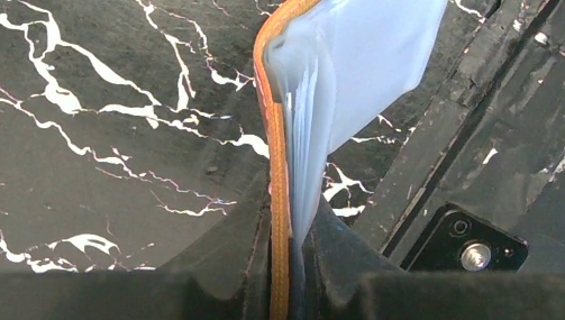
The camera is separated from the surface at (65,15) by 25.1 centimetres.
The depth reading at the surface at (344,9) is 11.8 centimetres.
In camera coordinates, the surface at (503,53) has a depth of 28.3 centimetres.
